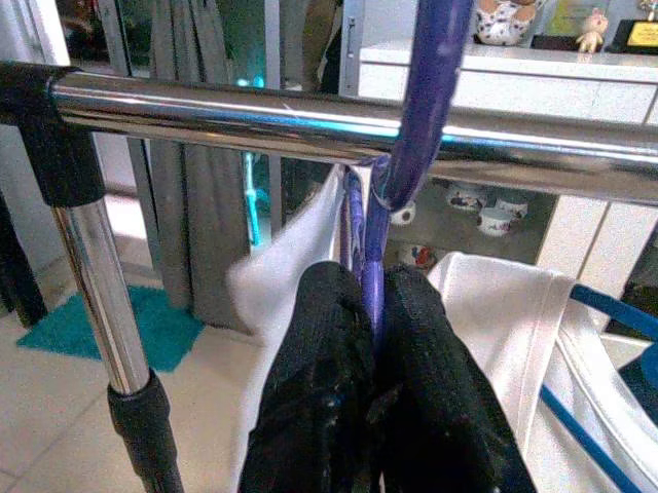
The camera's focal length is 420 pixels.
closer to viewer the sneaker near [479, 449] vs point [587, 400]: Can't see any sneaker
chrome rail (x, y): [308, 112]
